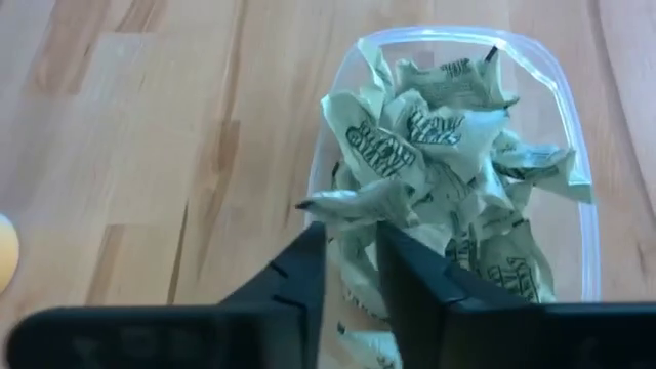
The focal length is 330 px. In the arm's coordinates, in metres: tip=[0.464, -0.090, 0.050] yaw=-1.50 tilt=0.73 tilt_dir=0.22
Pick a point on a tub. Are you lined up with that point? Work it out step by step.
Tub: at (574, 133)
Spot straight below the gripper: (358, 245)
Error right in the image ~ 0.111 m
Error up in the image ~ 0.062 m
Image right, in the arm's axes = (cos(yaw), sin(yaw)) = (cos(-1.50), sin(-1.50)) = (0.071, -0.997)
Image up, in the arm's axes = (-sin(yaw), cos(yaw)) = (0.997, 0.071)
Move = error right * image right + error up * image up = 0.111 * (0.071, -0.997) + 0.062 * (0.997, 0.071) = (0.070, -0.106) m
Goal = tip + move = (0.464, -0.090) + (0.070, -0.106) = (0.534, -0.196) m
Distance to move = sqrt(0.070**2 + (-0.106)**2) = 0.127 m
Lined up (within 0.02 m)? 0.127 >= 0.02, so no
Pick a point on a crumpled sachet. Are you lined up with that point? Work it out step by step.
Crumpled sachet: at (353, 203)
Spot straight below the gripper: (358, 245)
Error right in the image ~ -0.001 m
Error up in the image ~ 0.012 m
Image right, in the arm's axes = (cos(yaw), sin(yaw)) = (cos(-1.50), sin(-1.50)) = (0.071, -0.997)
Image up, in the arm's axes = (-sin(yaw), cos(yaw)) = (0.997, 0.071)
Move = error right * image right + error up * image up = -0.001 * (0.071, -0.997) + 0.012 * (0.997, 0.071) = (0.012, 0.002) m
Goal = tip + move = (0.464, -0.090) + (0.012, 0.002) = (0.476, -0.088) m
Distance to move = sqrt(0.012**2 + 0.002**2) = 0.012 m
Lined up (within 0.02 m)? 0.012 < 0.02, so yes
